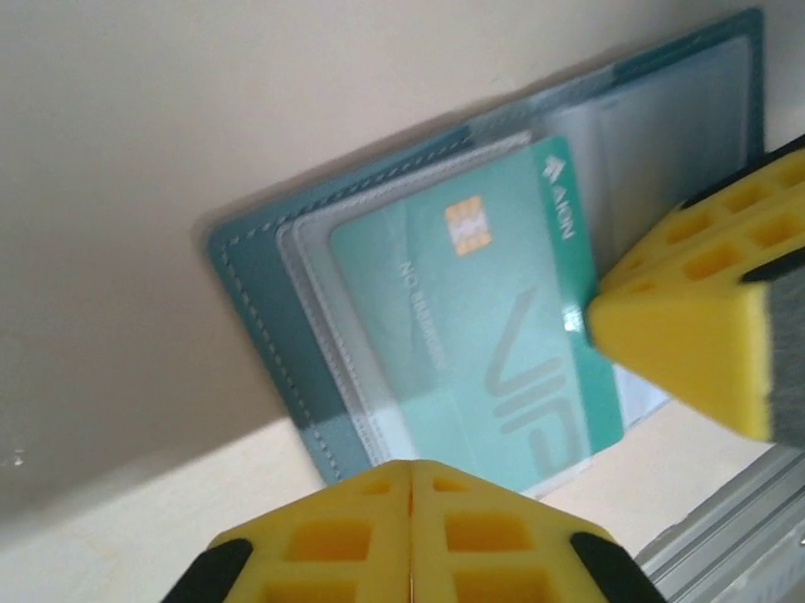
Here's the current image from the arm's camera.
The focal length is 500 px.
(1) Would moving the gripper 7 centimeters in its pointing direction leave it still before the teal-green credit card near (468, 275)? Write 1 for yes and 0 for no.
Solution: 0
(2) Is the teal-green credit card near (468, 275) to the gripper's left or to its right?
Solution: Right!
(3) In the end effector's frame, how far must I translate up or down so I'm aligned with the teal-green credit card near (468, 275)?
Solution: 2.7 centimeters up
